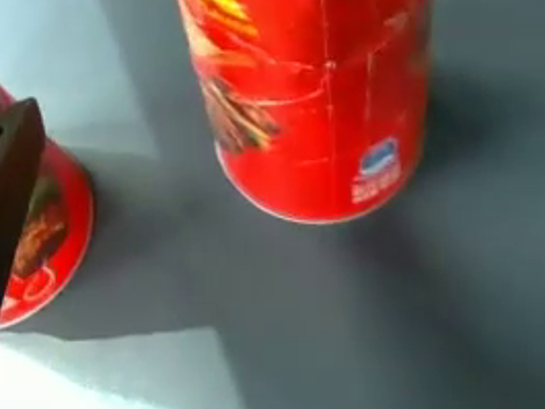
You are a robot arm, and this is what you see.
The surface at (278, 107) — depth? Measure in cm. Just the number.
14.4

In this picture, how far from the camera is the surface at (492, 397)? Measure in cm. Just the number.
20.0

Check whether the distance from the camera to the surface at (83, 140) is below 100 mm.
no

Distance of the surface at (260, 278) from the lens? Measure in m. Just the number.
0.216

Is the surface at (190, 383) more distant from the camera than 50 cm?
no

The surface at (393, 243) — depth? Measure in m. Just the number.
0.217

